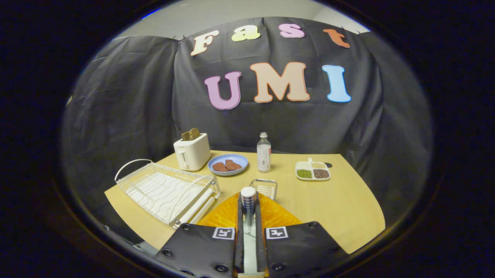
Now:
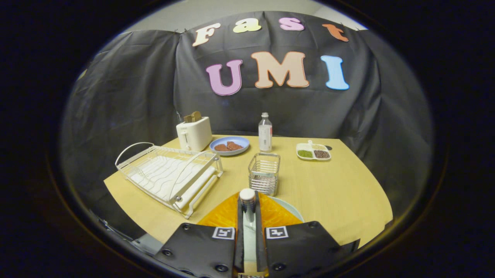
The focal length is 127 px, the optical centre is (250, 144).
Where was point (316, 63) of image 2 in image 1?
[317, 74]
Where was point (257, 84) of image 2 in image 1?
[256, 98]
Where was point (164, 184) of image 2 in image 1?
[163, 204]
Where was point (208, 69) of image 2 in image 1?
[206, 81]
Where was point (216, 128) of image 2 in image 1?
[215, 143]
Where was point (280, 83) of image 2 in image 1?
[280, 97]
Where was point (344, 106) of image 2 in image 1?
[345, 119]
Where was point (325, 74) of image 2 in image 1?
[326, 85]
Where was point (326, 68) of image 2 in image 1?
[328, 79]
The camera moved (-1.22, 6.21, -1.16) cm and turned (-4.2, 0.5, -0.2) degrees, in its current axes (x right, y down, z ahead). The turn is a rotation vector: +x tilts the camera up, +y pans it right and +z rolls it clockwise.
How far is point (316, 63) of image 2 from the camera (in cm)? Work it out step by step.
Match in image 1: (317, 74)
Lens distortion: too large to triangulate
Estimated depth ~ 56.3 cm
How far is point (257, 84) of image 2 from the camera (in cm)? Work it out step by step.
Match in image 1: (256, 98)
Lens distortion: too large to triangulate
Estimated depth ~ 74.2 cm
